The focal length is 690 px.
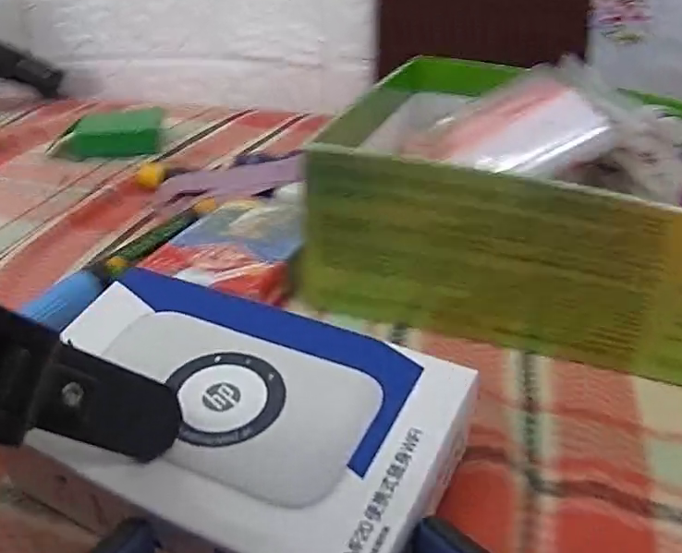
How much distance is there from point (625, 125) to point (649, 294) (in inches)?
4.93

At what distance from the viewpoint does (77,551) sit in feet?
0.542

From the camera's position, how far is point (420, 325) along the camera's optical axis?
0.869 feet

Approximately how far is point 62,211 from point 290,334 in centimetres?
25.4

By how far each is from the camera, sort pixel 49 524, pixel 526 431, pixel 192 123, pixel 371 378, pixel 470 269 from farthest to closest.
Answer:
1. pixel 192 123
2. pixel 470 269
3. pixel 526 431
4. pixel 49 524
5. pixel 371 378

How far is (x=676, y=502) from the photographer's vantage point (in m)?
0.186

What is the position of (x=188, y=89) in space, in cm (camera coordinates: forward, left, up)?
(62.0, 14.0, 17.9)

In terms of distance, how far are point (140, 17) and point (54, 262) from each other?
1.229ft

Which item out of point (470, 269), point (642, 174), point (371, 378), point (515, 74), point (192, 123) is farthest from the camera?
point (192, 123)

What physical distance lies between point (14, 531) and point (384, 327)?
15.6 centimetres

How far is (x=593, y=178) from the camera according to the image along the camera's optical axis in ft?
1.116

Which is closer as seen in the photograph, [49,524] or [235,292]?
[49,524]

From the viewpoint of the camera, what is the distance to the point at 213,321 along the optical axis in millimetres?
168

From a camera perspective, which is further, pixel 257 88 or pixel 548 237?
pixel 257 88

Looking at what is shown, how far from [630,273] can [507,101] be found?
0.162 meters

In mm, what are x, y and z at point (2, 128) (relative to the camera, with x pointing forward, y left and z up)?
(531, 285, 135)

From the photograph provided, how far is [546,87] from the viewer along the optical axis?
0.349 meters

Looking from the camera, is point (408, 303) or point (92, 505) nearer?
point (92, 505)

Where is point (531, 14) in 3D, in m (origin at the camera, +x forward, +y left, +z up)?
(0.489, -0.147, 0.204)

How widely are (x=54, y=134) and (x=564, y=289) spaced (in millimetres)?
416

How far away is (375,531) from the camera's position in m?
0.123

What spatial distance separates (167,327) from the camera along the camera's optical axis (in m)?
0.168

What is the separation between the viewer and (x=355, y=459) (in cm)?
13.6
